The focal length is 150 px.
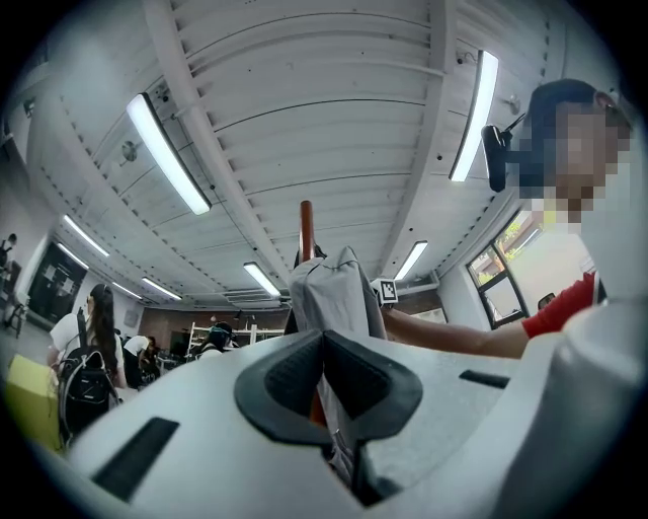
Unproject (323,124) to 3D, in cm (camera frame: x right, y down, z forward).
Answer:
(0.6, -109.6, 100.8)

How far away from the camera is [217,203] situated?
1.508m

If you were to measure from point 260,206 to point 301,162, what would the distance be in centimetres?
68.9

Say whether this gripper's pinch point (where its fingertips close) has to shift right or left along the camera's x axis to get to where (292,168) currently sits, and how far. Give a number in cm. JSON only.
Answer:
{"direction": "left", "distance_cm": 30.0}

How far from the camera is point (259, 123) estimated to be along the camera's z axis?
94.0 centimetres

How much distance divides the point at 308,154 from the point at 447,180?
164.3 centimetres

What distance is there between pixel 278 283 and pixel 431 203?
314.0 cm

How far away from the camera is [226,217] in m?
1.694

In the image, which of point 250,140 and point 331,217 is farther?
point 331,217

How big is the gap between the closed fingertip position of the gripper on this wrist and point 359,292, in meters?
0.109

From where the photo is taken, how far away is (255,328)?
3.032m

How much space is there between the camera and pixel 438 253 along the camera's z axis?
2.789 meters

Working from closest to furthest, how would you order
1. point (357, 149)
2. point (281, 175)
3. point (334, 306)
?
1. point (334, 306)
2. point (357, 149)
3. point (281, 175)

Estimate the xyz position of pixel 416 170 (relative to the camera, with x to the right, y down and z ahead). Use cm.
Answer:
(94.6, -88.6, 127.4)

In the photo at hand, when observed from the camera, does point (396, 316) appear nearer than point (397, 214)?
Yes

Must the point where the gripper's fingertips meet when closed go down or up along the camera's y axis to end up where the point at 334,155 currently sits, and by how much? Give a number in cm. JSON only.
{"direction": "up", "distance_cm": 99.9}

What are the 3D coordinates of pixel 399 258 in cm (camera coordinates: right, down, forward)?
(150.2, 0.9, 280.8)

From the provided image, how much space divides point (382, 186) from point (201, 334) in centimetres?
490.3

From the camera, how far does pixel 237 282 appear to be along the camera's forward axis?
3116 millimetres

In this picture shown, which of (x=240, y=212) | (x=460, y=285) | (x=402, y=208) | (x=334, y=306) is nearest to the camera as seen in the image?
(x=334, y=306)

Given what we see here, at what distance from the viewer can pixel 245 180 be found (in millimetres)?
1356

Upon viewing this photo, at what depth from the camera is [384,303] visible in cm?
35.9

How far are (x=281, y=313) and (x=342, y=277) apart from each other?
149.79 inches

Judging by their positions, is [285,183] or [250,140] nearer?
[250,140]

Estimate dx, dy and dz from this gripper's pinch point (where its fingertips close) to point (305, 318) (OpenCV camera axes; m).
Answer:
(-0.026, 0.009, 0.041)

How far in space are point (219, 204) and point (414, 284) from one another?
4209mm

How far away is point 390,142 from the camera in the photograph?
1.136m
